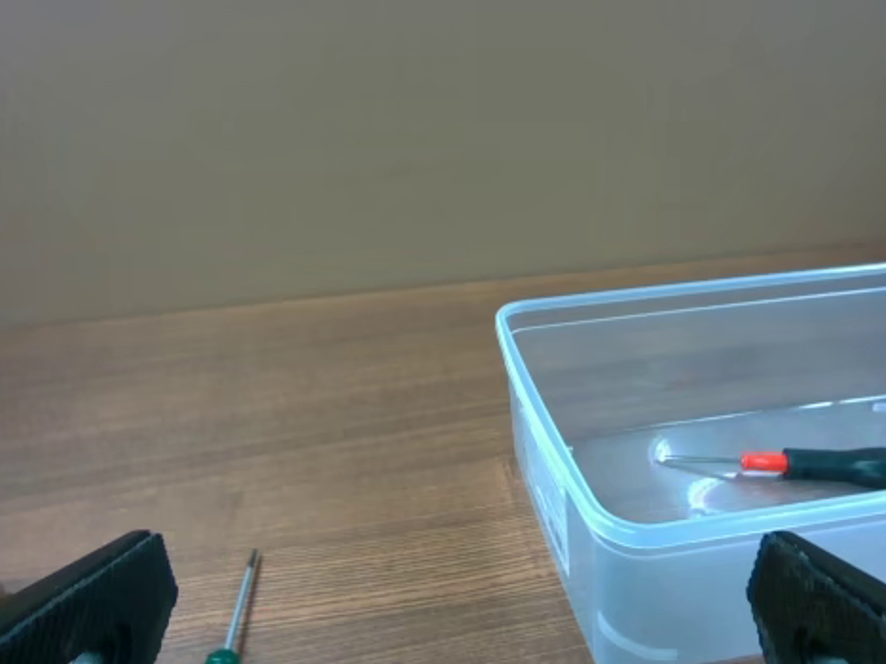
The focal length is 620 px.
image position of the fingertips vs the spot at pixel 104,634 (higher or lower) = higher
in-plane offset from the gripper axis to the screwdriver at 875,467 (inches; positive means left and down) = (-8.9, 5.5)
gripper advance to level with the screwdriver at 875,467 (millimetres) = 204
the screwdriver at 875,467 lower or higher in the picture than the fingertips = higher
